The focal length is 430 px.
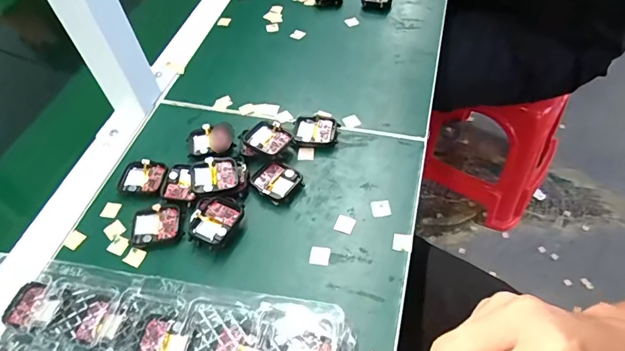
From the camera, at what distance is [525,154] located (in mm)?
1060

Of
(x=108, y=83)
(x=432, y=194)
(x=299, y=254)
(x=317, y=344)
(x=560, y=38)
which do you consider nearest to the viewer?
(x=317, y=344)

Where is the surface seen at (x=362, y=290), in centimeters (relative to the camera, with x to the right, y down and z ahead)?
(4.0, 9.1, 33.9)

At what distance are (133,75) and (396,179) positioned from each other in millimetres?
285

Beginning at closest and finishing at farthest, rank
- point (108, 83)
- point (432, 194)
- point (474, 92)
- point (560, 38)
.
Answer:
1. point (108, 83)
2. point (560, 38)
3. point (474, 92)
4. point (432, 194)

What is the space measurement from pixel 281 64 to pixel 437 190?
0.902 meters

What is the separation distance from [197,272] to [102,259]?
3.36 inches

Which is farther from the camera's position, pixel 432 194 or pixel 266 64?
pixel 432 194

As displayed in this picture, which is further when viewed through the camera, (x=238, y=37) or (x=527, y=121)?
(x=527, y=121)

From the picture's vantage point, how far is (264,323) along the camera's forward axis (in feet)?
1.008

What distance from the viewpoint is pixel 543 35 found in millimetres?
801

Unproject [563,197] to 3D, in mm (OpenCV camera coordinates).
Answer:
(742, 65, 1267)

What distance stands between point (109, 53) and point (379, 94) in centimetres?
27.7

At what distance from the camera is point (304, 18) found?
1.847 ft

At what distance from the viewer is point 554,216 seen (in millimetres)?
1219

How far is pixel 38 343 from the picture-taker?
0.310 metres

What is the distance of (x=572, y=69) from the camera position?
33.57 inches

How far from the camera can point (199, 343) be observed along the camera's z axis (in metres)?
0.302

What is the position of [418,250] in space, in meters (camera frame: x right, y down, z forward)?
(0.148, 0.105, 0.598)

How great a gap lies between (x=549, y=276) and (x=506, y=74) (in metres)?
0.554

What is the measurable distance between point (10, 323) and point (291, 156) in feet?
0.875

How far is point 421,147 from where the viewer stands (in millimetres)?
425

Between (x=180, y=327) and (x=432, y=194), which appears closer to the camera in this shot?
(x=180, y=327)
